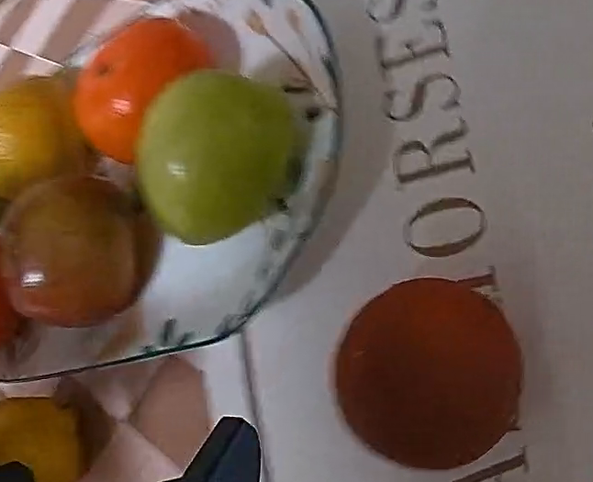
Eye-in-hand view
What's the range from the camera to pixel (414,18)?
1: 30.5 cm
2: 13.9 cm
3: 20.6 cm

3

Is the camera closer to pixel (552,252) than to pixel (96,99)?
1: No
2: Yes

2

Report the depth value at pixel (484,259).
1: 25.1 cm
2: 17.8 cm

2

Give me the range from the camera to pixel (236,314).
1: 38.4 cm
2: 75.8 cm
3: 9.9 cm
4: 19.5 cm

4

